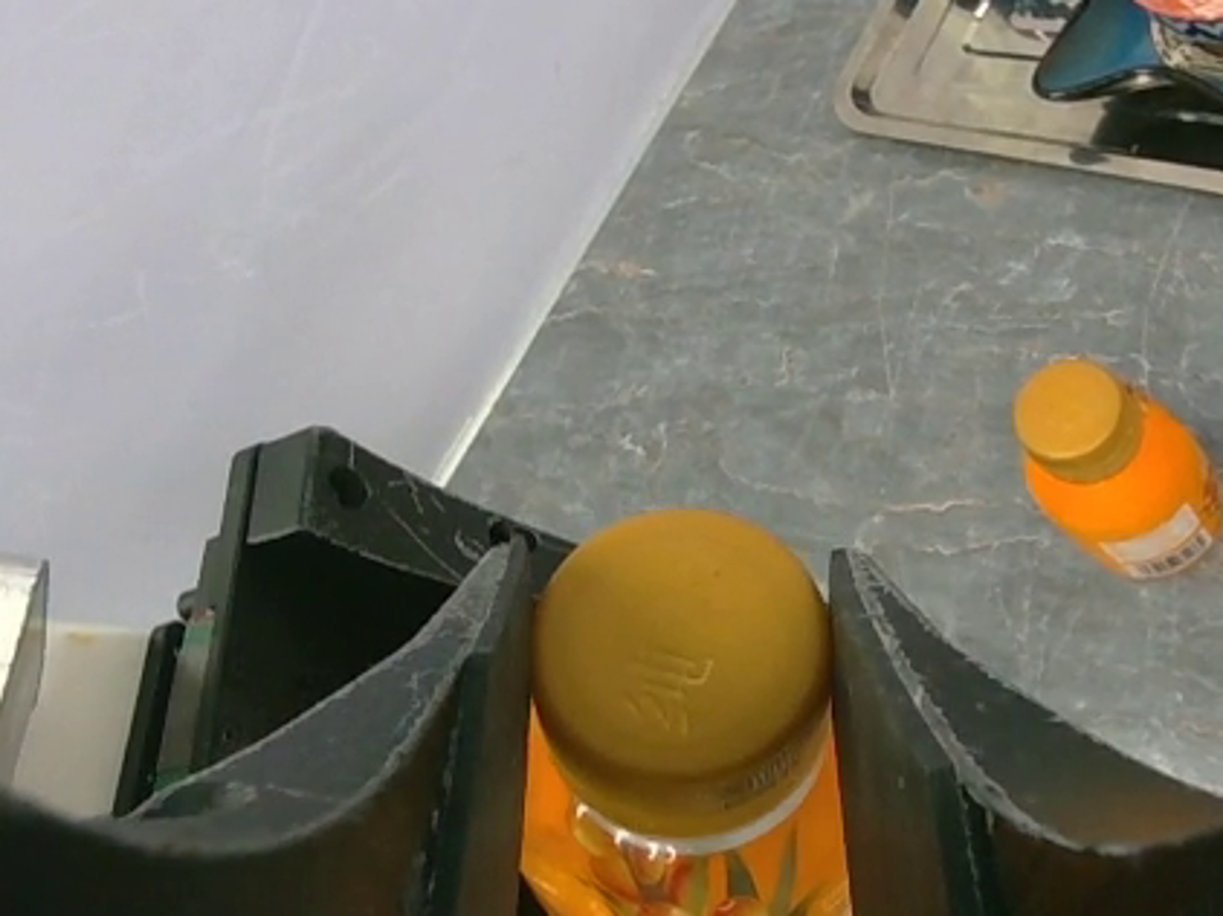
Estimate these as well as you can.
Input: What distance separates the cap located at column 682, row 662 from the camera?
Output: 13.1 cm
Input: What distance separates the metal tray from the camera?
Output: 64.7 cm
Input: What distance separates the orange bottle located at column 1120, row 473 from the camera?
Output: 40.4 cm
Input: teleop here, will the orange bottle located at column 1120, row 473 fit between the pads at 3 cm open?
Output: No
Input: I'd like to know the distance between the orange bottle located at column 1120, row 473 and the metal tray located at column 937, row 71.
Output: 32.8 cm
